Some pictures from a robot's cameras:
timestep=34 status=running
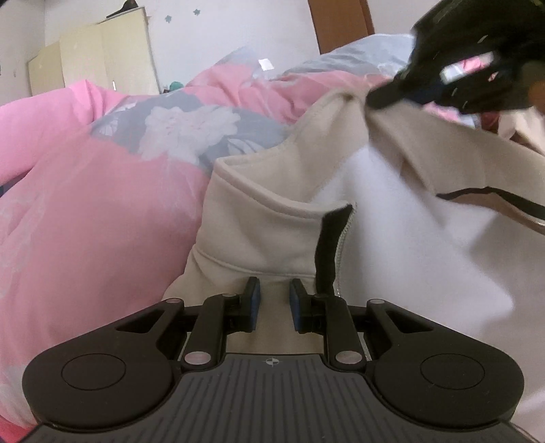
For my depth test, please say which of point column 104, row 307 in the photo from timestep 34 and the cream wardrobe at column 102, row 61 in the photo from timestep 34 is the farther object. the cream wardrobe at column 102, row 61 in the photo from timestep 34
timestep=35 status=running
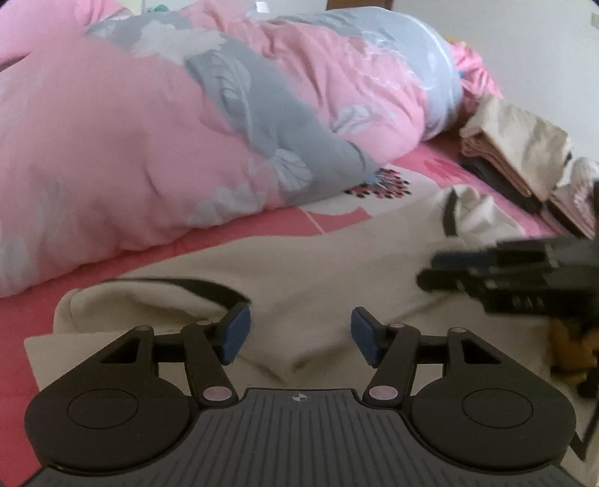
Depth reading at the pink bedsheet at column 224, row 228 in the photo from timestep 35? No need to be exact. 10 in
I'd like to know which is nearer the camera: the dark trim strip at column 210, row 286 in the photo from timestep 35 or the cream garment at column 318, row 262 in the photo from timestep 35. the dark trim strip
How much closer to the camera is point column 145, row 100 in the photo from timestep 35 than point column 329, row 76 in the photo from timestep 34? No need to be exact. 4 in
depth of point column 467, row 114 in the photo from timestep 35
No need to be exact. 21 in
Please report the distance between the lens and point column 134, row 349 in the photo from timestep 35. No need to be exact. 3 in
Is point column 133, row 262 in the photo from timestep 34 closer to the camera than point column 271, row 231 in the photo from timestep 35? yep
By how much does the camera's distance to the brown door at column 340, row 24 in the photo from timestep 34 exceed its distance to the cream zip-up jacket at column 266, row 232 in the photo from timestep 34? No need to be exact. 60 in
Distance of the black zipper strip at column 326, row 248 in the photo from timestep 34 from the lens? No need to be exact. 5 in
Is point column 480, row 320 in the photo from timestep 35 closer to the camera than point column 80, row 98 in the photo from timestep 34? yep
